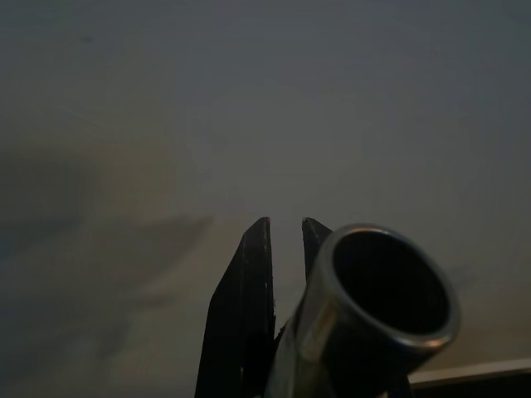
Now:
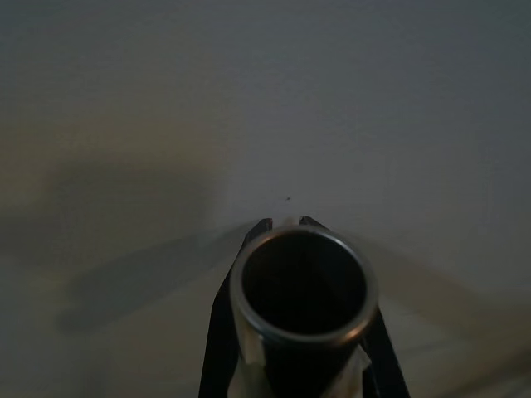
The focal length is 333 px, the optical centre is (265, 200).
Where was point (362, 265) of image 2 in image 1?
on the gripper
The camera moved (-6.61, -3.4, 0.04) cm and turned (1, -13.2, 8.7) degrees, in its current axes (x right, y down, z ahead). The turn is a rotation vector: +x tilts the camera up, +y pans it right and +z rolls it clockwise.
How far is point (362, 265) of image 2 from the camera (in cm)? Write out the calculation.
Same point in image 1: it moves with the camera, so can't triangulate
Depth ≈ 6.7 cm
